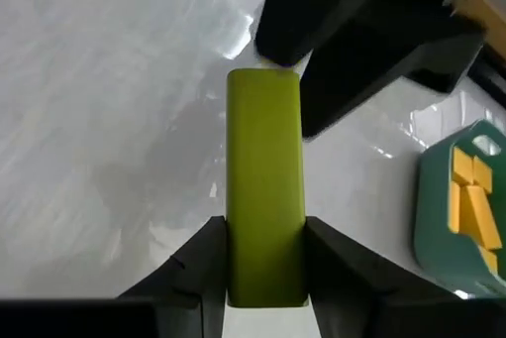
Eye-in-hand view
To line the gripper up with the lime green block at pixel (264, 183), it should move 0.0 centimetres to the right and 2.0 centimetres up.
